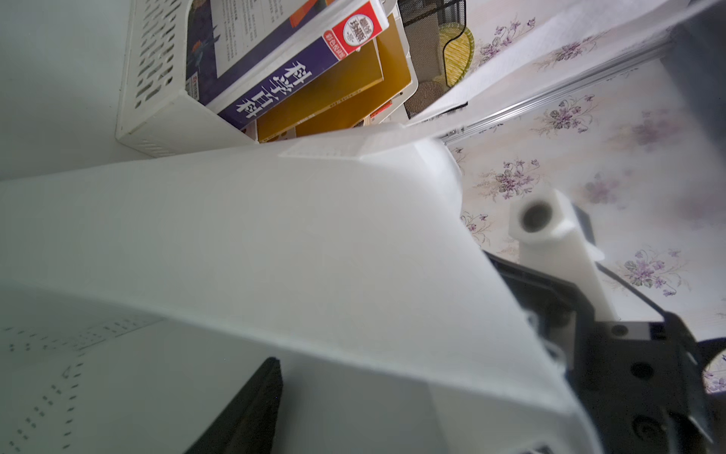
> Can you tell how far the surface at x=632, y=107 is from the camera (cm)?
72.8
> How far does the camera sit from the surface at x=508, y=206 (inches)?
31.6
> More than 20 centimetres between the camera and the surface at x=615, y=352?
No
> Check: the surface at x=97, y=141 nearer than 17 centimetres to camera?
No
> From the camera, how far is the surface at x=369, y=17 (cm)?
18.7
